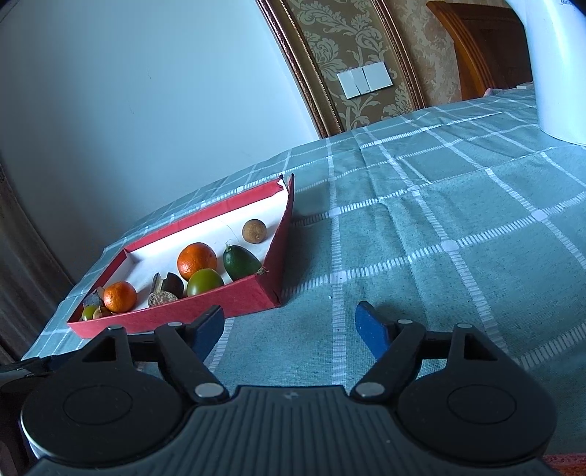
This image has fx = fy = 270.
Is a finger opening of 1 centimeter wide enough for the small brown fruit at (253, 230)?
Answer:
no
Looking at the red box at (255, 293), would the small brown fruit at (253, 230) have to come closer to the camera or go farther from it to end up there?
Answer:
closer
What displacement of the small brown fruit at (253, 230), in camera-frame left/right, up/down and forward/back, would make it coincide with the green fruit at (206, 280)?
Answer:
3.2 centimeters left, 4.5 centimeters down, 6.6 centimeters back
